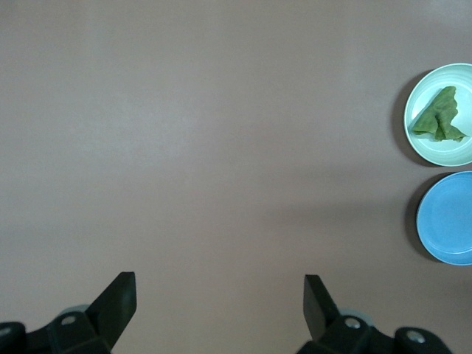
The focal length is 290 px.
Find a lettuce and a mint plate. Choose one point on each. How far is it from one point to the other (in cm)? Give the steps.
Lettuce: at (439, 116), depth: about 56.3 cm
Mint plate: at (449, 151), depth: about 57.8 cm
Difference across the image: about 7.6 cm
Depth difference = 57.8 - 56.3 = 1.5 cm
Distance = sqrt(difference across the image^2 + depth difference^2) = sqrt(7.6^2 + 1.5^2) = 7.7 cm
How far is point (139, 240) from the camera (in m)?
0.604
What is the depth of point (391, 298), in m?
0.617
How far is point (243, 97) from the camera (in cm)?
57.7
